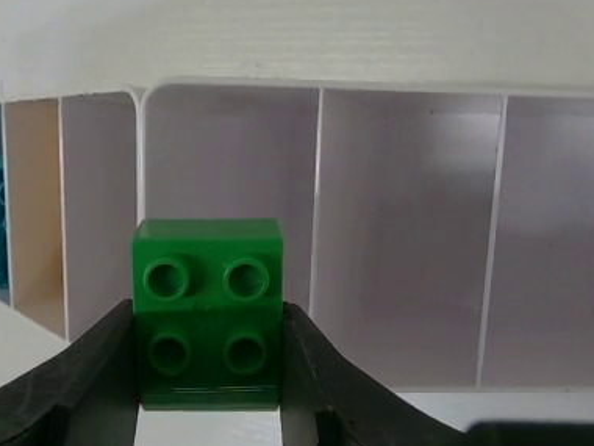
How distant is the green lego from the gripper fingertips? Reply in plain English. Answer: Distance from the fingertips to the green lego: 0.022m.
